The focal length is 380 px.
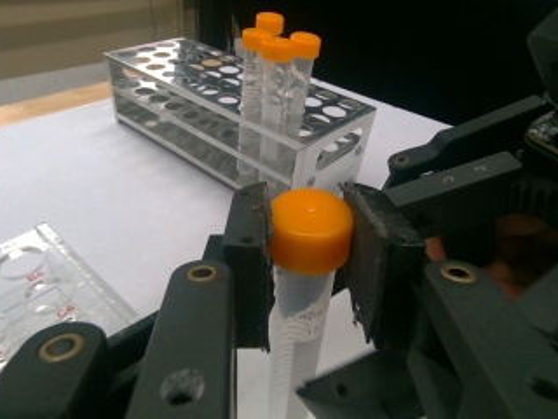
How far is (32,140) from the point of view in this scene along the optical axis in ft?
1.176

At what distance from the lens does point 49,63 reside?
1.404 meters

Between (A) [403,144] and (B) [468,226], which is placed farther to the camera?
(A) [403,144]

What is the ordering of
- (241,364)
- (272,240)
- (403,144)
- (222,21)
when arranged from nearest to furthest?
(272,240), (241,364), (403,144), (222,21)

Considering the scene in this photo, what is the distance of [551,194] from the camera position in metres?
0.114

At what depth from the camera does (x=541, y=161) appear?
0.117 m

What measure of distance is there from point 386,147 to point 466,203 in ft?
1.008

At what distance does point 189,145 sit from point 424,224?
0.833 ft

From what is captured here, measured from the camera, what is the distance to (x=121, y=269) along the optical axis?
0.802ft

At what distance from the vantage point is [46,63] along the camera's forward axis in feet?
4.575

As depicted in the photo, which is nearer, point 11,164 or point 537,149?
point 537,149

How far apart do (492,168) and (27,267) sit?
17.7 cm

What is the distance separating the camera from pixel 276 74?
0.249 meters

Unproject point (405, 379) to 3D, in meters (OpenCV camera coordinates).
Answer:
(0.029, 0.039, 0.088)

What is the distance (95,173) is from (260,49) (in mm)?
186

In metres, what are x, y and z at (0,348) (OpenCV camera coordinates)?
(-0.095, 0.047, 0.125)

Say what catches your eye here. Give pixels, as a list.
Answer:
- clear centrifuge tube [299,336]

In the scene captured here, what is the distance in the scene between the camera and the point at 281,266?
0.095 meters
